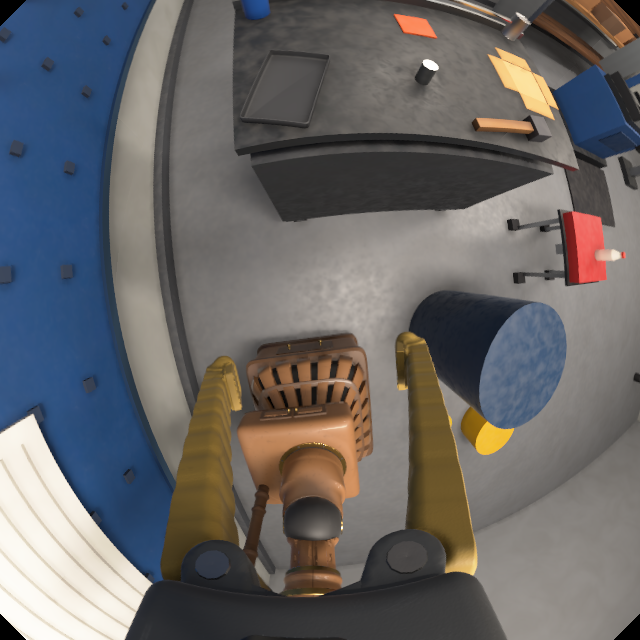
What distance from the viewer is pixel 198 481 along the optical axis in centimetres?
7.6

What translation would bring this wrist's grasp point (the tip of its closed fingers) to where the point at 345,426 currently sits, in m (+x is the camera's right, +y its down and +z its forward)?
(0.077, 0.266, 0.480)

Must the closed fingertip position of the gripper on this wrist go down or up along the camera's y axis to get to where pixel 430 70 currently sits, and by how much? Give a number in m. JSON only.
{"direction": "up", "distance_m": 0.567}

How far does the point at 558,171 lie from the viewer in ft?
4.021

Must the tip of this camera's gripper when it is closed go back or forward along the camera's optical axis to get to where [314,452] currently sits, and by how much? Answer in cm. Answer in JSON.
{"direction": "forward", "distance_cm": 45.0}

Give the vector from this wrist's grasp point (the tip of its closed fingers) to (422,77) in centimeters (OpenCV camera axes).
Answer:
(22.9, -57.5, 13.7)

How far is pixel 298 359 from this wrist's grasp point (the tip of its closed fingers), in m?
0.802

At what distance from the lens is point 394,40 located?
1.195 feet

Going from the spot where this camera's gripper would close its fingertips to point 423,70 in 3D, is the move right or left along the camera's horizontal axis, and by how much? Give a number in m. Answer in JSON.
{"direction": "right", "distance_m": 0.225}

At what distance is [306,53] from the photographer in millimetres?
360

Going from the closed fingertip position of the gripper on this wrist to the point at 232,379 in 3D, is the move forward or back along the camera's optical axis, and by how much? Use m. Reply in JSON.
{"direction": "back", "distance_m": 0.041}

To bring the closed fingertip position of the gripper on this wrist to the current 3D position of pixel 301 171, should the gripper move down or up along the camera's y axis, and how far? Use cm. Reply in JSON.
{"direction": "up", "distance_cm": 42.9}

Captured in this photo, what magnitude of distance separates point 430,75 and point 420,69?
2.5 centimetres

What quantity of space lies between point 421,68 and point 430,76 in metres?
0.027

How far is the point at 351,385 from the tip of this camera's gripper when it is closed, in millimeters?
756

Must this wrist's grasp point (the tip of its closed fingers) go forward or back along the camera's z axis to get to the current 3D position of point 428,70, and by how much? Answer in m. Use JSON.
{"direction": "forward", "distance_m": 0.108}

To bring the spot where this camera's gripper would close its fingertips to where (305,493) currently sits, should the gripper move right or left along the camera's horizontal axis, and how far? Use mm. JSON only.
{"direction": "left", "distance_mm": 34}

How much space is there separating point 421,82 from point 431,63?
0.191 feet

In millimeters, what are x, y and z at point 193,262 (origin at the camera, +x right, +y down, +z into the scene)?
(-699, -318, 1307)

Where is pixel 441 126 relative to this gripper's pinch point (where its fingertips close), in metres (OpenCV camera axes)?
(0.265, -0.457, 0.181)
